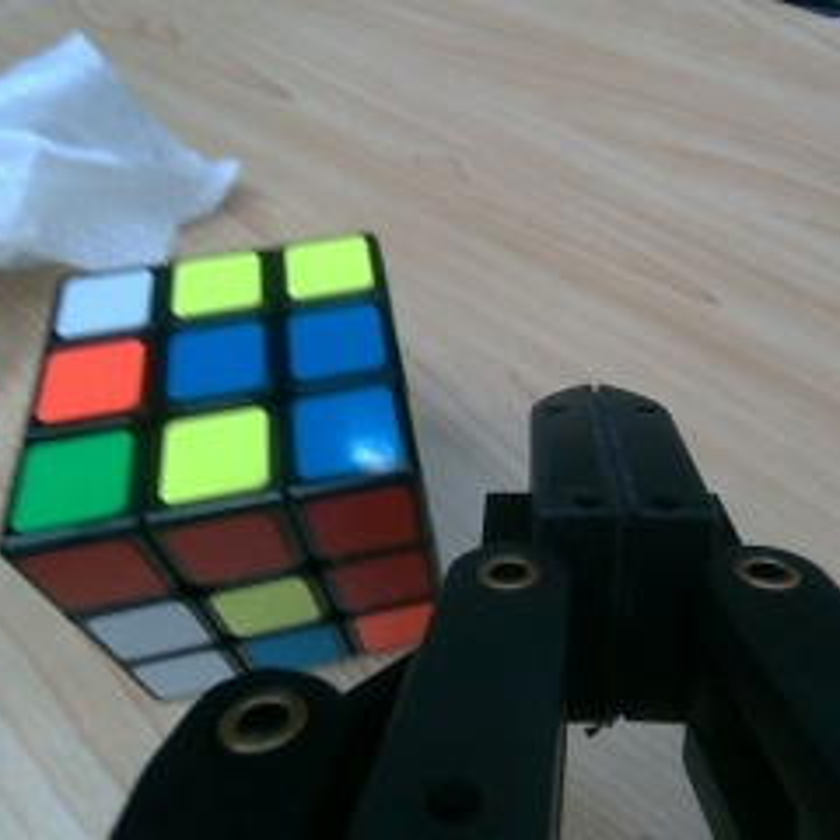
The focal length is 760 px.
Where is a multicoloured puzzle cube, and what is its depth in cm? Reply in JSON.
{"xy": [215, 530], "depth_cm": 10.2}
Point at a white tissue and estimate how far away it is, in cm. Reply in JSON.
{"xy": [36, 173], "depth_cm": 19.2}
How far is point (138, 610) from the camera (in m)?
0.11
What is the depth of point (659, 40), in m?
0.31
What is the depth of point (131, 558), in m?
0.10
